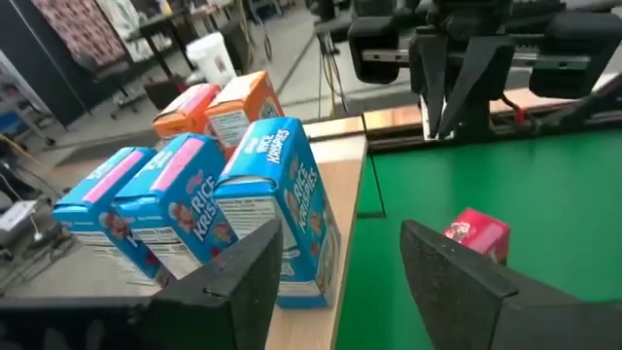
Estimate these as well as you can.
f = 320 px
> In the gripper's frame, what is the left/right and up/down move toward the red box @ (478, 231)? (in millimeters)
130 mm right, 80 mm down
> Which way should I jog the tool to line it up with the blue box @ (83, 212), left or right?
left
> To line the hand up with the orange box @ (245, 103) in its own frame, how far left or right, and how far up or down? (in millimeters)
71 mm left, 23 mm up
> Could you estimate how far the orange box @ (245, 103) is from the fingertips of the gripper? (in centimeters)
roughly 19.8 cm
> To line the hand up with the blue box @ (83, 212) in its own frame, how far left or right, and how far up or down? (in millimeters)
162 mm left, 36 mm down
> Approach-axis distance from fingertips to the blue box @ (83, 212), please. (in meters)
roughly 0.087 m
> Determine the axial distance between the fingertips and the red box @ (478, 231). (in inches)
roughly 5.5 in
